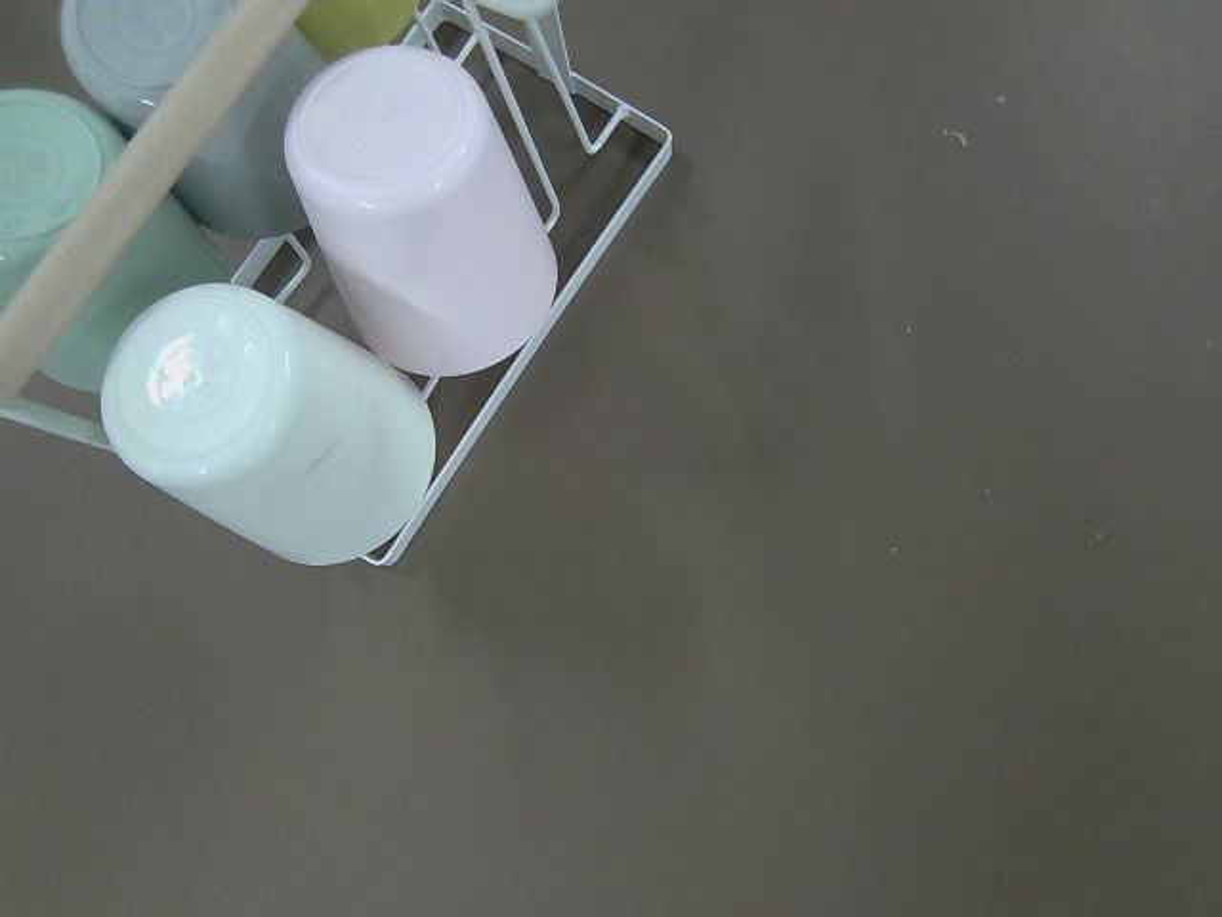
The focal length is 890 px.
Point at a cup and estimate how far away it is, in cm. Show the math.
Position in the image: (426, 224)
Opposite edges: (354, 56), (487, 365)
Apparent size = √((487 - 354)² + (365 - 56)²) = 336 px
Physical size ≈ 10.1 cm
Depth = focal length × physical size / apparent size = 890 × 10.1 / 336 = 26.8 cm
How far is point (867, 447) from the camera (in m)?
0.379
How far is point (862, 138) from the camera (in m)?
0.399
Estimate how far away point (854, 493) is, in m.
0.376
